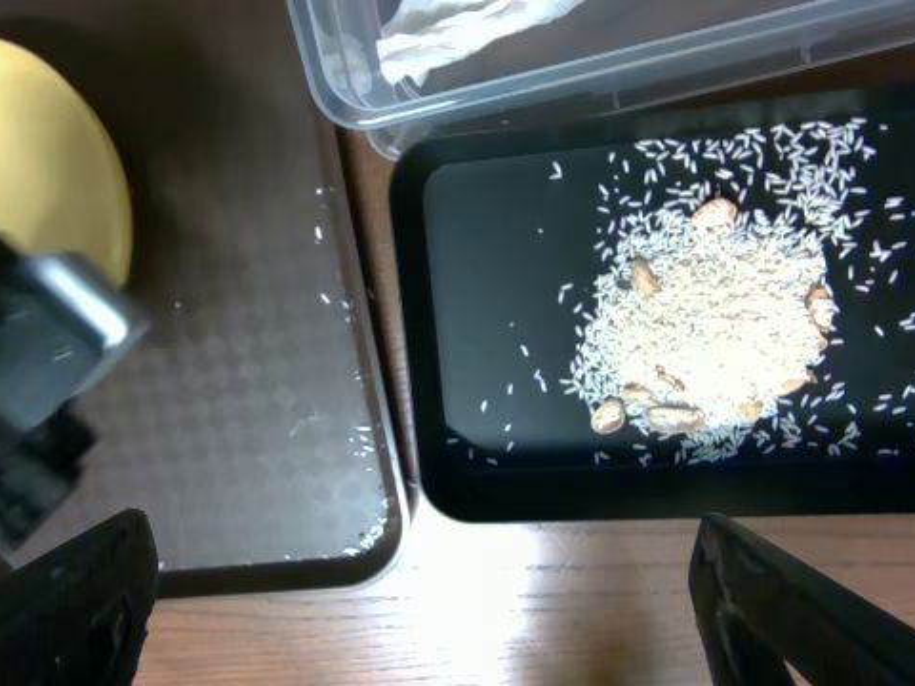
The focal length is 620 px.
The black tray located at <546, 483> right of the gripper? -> yes
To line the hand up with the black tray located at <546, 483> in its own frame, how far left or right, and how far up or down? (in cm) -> 7.0 centimetres right and 13.9 centimetres down
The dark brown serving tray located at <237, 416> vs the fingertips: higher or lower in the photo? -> higher
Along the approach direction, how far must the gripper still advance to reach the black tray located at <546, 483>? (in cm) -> 20.2 centimetres
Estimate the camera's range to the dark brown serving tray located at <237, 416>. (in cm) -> 35.9 centimetres
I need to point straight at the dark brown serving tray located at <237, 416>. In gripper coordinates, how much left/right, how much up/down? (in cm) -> 10.5 centimetres left and 11.8 centimetres down
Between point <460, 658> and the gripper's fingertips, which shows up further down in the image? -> point <460, 658>
